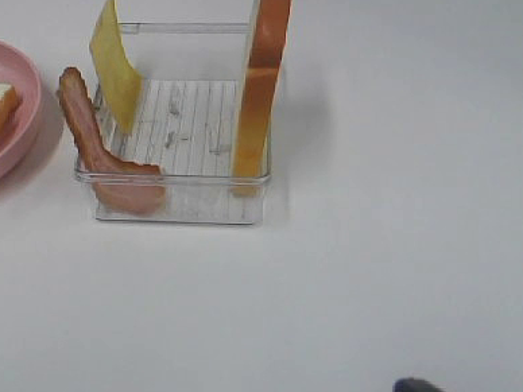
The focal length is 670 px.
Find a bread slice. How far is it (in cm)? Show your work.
Location: (271, 11)
Opposite edges: (244, 70), (277, 76)
Apparent size = sqrt((277 - 244)**2 + (76 - 70)**2) = 34 px
Physical size ~ 2.1 cm
Distance = focal length * physical size / apparent size = 670 * 2.1 / 34 = 41.4 cm
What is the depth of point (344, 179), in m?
0.50
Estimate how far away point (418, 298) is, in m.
0.43
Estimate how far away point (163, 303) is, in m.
0.43
